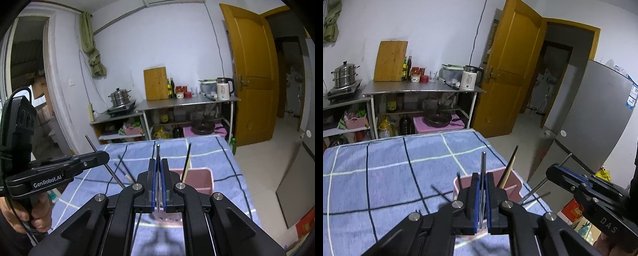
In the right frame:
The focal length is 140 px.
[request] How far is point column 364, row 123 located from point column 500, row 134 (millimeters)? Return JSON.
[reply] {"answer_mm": 1812}
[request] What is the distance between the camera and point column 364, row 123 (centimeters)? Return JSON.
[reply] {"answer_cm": 89.3}
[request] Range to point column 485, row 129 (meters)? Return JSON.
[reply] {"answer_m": 1.915}
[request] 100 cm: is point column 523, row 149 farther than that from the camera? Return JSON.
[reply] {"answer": true}
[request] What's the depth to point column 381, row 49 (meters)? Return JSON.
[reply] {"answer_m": 0.982}
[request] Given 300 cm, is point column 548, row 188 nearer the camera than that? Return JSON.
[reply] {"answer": true}
